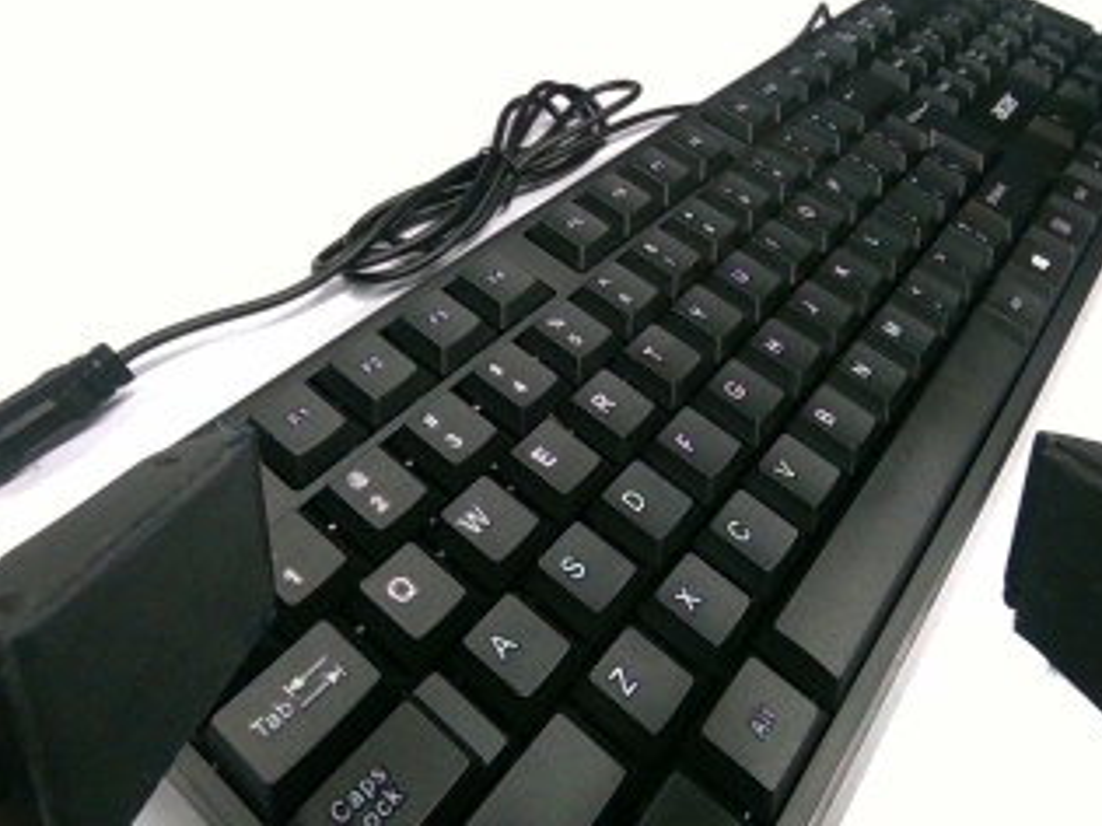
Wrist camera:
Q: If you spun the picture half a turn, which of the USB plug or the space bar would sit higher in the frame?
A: The space bar.
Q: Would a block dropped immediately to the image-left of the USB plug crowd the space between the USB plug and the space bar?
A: No.
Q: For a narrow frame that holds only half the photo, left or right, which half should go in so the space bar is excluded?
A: Left.
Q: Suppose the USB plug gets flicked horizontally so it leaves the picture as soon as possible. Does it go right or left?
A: Left.
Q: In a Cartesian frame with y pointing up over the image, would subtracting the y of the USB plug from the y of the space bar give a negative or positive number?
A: Negative.
